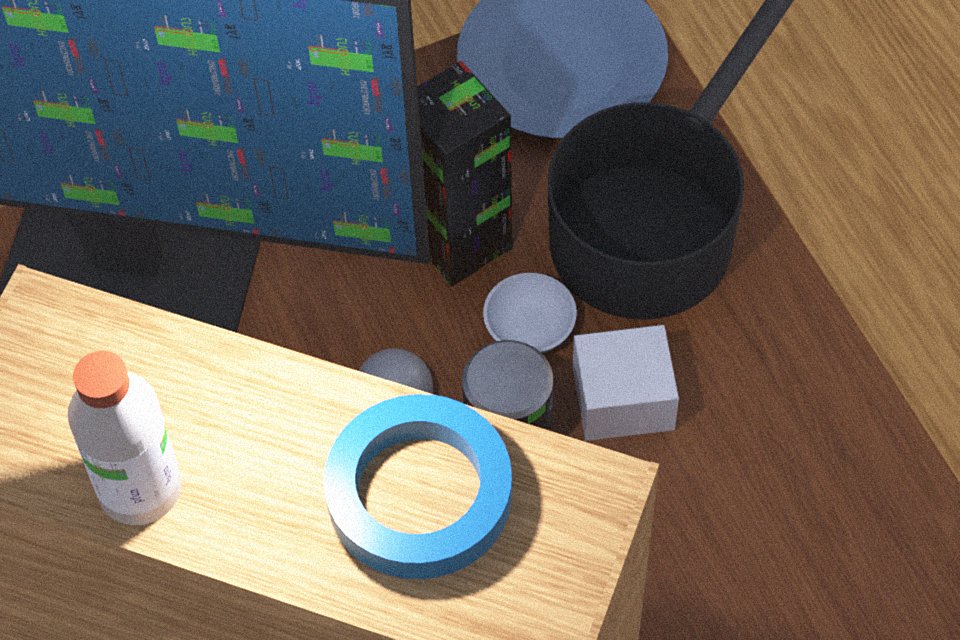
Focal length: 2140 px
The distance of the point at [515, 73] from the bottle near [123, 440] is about 89 cm.
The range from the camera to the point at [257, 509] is 131 cm.
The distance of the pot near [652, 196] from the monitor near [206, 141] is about 46 cm.
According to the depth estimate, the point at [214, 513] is 131 cm from the camera.
